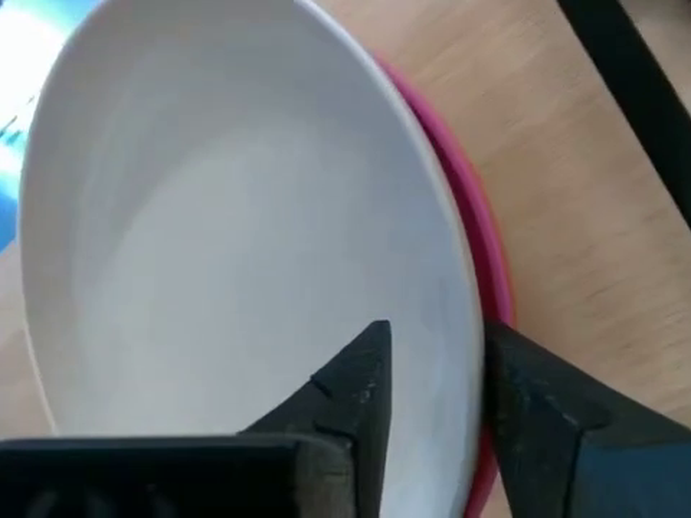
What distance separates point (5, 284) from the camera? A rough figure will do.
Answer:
Point (5, 284) lies at roughly 30cm from the camera.
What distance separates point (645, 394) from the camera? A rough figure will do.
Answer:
Point (645, 394) lies at roughly 13cm from the camera.
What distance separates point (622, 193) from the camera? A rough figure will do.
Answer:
Point (622, 193) lies at roughly 13cm from the camera.
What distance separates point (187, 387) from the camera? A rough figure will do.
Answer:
Point (187, 387) lies at roughly 18cm from the camera.
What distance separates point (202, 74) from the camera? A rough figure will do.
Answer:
Point (202, 74) lies at roughly 16cm from the camera.
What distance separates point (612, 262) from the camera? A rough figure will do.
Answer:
Point (612, 262) lies at roughly 13cm from the camera.
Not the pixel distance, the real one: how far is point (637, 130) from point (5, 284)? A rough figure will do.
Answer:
As the crow flies, point (637, 130) to point (5, 284) is 33cm.
